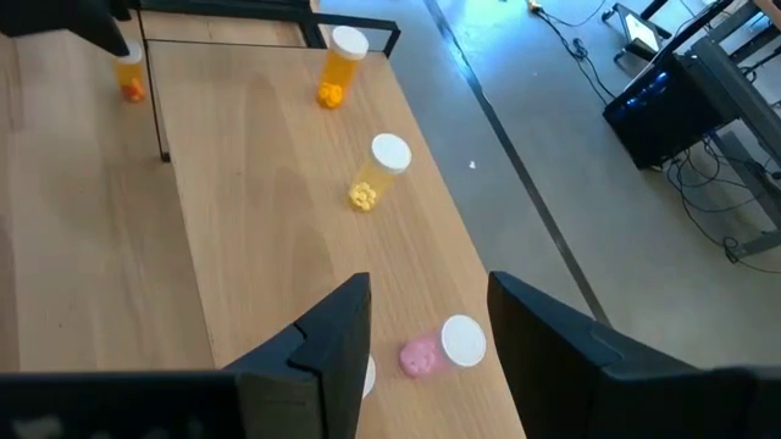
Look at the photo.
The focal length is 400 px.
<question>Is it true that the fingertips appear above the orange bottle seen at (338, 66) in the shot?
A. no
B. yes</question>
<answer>A</answer>
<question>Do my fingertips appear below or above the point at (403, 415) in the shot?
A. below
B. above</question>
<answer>B</answer>
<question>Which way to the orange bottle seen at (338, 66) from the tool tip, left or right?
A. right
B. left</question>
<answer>B</answer>
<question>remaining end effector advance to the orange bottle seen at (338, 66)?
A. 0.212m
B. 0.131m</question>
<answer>A</answer>
